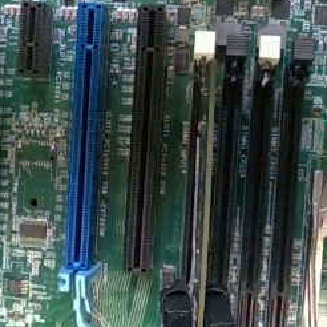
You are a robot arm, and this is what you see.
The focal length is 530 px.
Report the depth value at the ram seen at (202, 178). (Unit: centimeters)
18.0 cm
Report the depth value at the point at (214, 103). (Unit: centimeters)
17.5 cm
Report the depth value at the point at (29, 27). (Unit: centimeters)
17.7 cm
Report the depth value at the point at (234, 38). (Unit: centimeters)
16.1 cm
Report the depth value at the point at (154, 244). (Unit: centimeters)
18.4 cm
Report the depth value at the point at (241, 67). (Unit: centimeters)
16.7 cm
